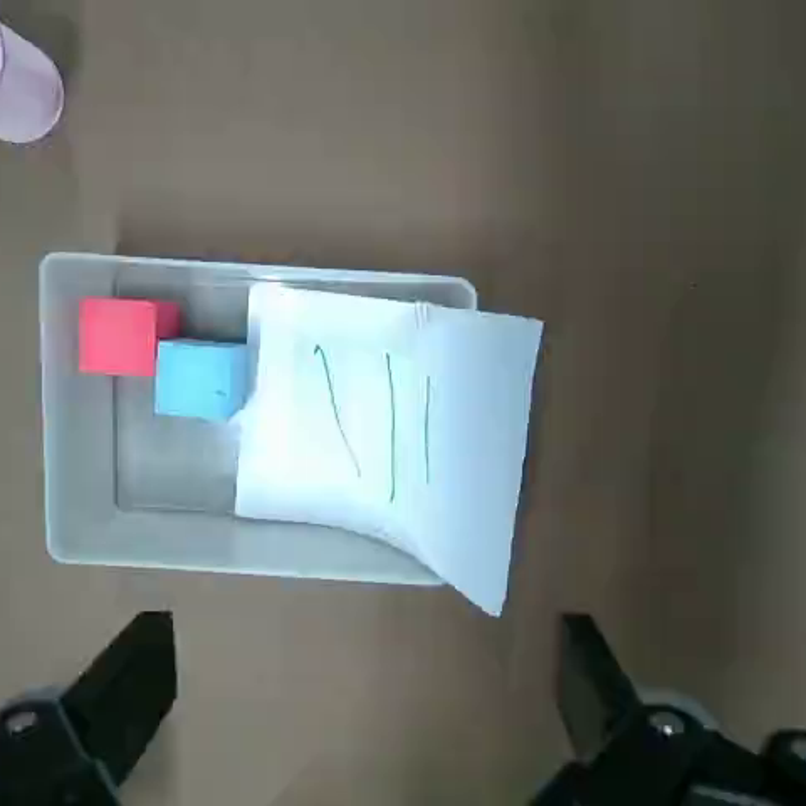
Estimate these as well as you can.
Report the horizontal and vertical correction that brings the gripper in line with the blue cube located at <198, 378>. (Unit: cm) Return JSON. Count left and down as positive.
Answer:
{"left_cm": 16.5, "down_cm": -3.0}
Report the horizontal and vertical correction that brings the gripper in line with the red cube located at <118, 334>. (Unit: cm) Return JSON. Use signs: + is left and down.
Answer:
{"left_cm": 22.6, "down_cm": -6.6}
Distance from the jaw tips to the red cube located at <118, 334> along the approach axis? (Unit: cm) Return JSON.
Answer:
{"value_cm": 37.0}
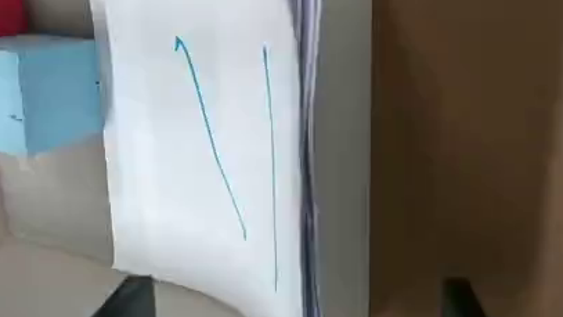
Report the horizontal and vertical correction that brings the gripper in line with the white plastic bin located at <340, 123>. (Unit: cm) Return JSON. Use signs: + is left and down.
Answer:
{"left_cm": -1.2, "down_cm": -3.8}
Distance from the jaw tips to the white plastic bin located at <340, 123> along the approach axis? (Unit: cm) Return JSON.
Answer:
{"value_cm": 7.7}
